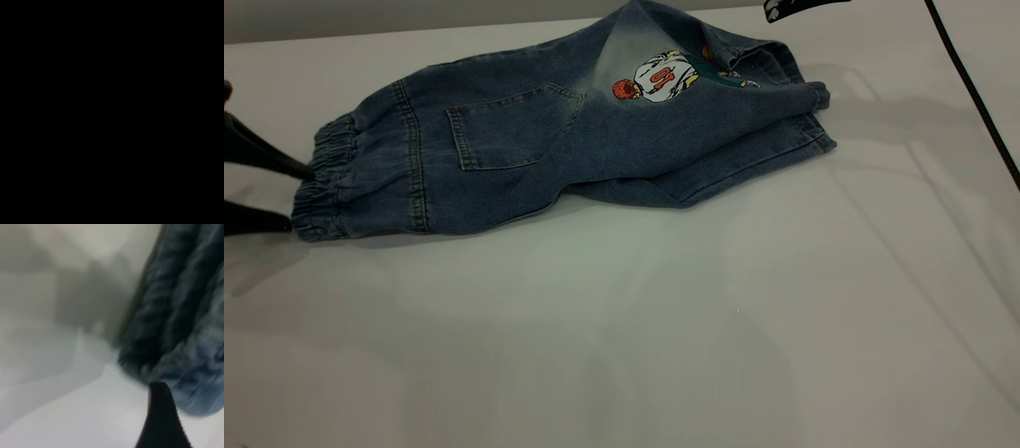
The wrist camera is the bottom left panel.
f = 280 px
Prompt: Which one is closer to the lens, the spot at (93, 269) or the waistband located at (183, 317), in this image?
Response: spot at (93, 269)

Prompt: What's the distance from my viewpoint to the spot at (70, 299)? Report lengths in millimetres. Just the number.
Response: 121

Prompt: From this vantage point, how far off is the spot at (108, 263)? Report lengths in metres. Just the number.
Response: 0.126

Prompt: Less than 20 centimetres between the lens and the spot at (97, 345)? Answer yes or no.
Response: yes

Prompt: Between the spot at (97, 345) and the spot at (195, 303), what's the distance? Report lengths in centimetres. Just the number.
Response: 5.3

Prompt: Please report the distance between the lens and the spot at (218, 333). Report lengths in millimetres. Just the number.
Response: 131

